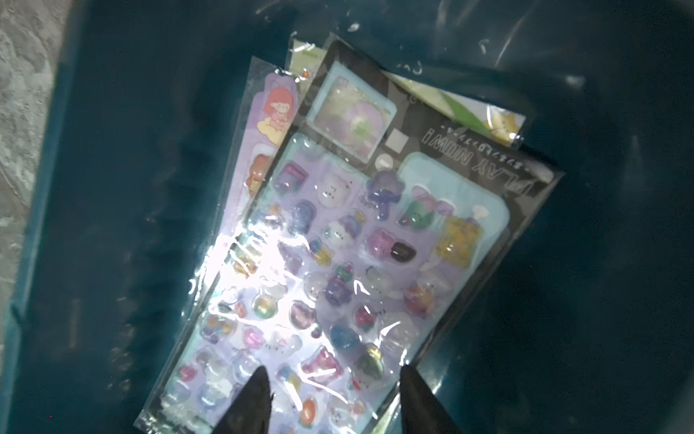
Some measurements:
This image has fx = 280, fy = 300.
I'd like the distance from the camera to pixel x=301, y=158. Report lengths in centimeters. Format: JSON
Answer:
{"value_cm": 11.3}
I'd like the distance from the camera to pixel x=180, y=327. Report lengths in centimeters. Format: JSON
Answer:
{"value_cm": 14.0}
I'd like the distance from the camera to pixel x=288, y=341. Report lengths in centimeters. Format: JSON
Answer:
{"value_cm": 12.5}
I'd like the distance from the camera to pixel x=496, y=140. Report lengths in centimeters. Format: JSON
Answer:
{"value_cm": 10.2}
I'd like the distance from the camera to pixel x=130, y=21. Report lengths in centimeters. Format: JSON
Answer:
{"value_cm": 7.5}
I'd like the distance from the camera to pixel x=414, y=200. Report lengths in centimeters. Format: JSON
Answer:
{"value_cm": 10.9}
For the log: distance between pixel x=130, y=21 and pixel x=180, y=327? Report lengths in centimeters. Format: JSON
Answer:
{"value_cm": 12.6}
